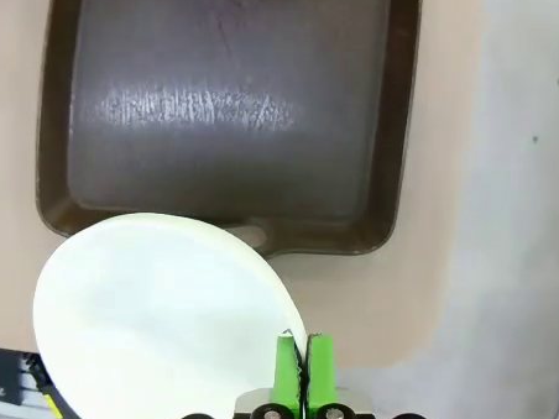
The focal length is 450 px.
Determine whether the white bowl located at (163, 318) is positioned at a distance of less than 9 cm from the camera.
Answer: no
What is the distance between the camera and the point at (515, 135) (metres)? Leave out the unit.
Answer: 1.385
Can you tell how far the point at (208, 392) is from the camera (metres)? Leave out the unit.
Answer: 0.169
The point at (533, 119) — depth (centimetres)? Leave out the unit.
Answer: 138.2
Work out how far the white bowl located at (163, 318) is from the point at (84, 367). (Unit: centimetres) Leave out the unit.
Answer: 4.5
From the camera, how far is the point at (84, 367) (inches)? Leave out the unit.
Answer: 6.6
